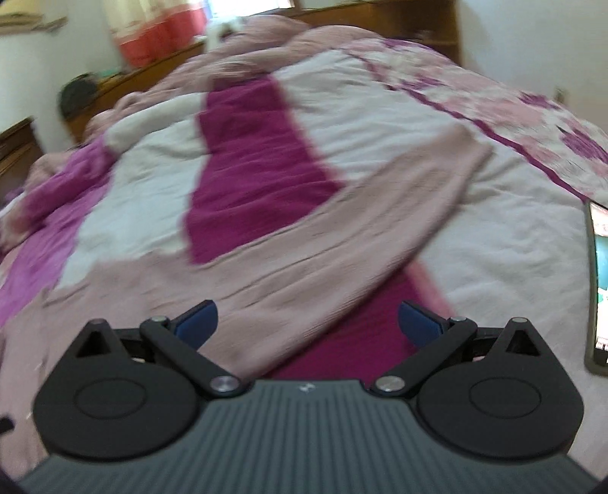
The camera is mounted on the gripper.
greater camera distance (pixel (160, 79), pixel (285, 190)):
pixel (160, 79)
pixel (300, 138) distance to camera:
14.5 in
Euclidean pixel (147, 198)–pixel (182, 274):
8.6 in
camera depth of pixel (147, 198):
15.3 in
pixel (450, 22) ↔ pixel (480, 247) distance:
73.7 in
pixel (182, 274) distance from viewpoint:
9.5 in
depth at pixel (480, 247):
7.0 in
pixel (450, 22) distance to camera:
47.8 in
